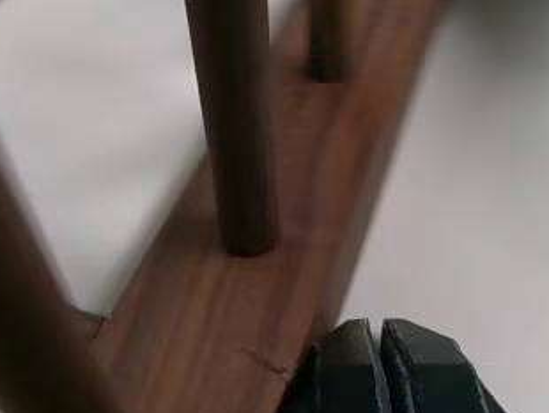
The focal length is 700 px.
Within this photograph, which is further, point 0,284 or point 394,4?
point 394,4

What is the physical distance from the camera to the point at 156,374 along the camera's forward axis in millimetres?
84

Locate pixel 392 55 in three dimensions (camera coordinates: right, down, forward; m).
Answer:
(0.021, -0.026, 0.125)

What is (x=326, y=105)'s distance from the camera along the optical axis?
0.12 m

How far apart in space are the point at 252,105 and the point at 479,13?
0.318 ft

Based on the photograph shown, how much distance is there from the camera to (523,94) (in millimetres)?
141

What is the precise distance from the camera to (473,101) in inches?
5.50

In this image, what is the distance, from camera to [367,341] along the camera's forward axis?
3.26 inches

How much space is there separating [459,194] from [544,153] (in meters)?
0.02

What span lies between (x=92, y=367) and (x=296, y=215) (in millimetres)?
45

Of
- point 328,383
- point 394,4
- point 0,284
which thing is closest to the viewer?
point 0,284

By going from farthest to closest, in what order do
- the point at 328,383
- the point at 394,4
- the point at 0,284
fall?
the point at 394,4 > the point at 328,383 > the point at 0,284

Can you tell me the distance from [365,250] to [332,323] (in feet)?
0.06

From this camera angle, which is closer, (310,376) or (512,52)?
(310,376)

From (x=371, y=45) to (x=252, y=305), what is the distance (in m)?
0.06

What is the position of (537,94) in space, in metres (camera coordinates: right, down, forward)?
(0.053, -0.022, 0.142)

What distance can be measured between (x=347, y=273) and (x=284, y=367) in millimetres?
23

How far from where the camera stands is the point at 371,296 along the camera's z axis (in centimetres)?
10.5

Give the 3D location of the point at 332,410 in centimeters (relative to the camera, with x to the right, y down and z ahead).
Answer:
(0.6, 2.1, 7.0)

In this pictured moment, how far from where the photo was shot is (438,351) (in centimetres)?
7.7

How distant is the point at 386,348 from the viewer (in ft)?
0.27

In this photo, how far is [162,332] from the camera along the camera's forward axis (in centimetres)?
8.8

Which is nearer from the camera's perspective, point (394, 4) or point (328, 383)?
point (328, 383)
